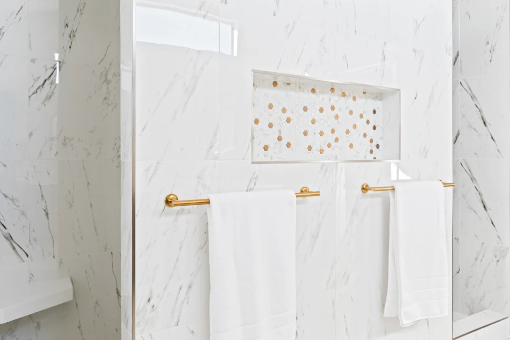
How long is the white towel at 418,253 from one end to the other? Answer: 60 cm
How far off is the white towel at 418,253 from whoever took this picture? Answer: 209 cm
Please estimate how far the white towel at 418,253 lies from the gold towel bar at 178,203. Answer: 110 cm
